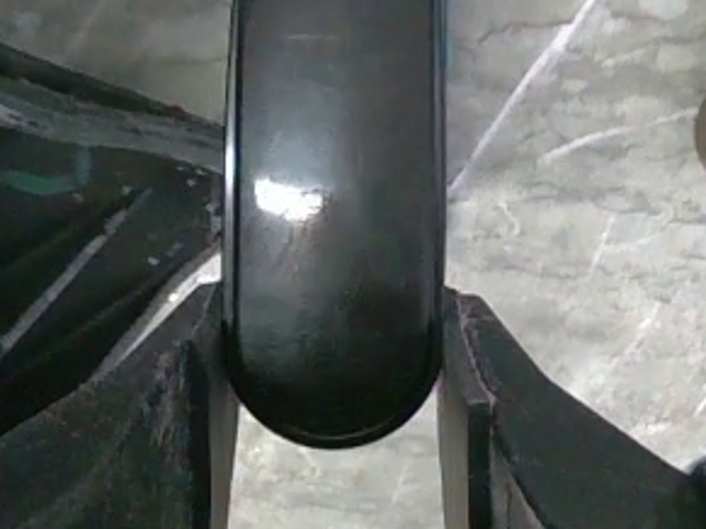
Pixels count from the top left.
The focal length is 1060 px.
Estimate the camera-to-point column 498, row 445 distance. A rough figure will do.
The distance from the camera to point column 498, row 445 is 91 mm.

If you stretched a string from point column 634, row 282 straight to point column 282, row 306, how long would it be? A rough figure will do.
A straight line from point column 634, row 282 to point column 282, row 306 would be 120 mm long.

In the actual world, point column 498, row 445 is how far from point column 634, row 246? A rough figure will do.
The Euclidean distance from point column 498, row 445 to point column 634, row 246 measures 142 mm.

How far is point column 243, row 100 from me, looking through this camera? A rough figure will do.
The camera sees point column 243, row 100 at a depth of 122 mm.

